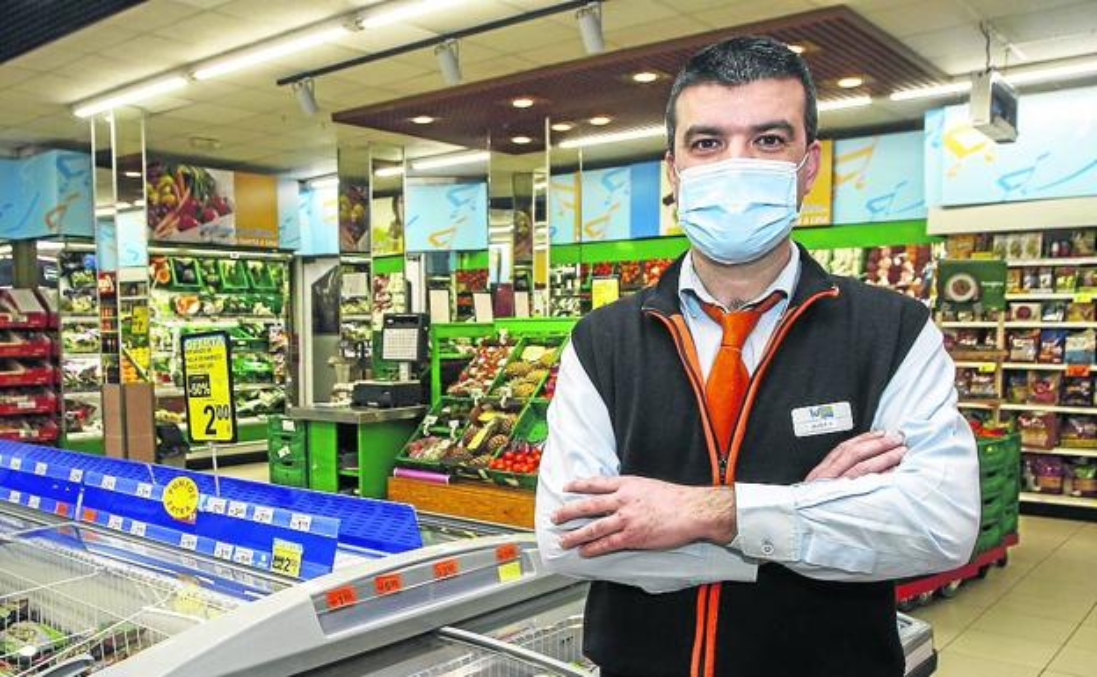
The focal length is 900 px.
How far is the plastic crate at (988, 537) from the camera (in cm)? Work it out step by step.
Endpoints: (977, 537), (1004, 537)
Actual size ≈ 18.7 cm
Size in the image = 1004 − 977 = 27 px
Depth = focal length × actual size ÷ size in the image = 900 × 18.7 ÷ 27 = 623.3 cm
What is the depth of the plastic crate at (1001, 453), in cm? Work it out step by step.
Endpoints: (978, 453), (1021, 453)
Actual size ≈ 29.8 cm
Size in the image = 1021 − 978 = 43 px
Depth = focal length × actual size ÷ size in the image = 900 × 29.8 ÷ 43 = 623.7 cm
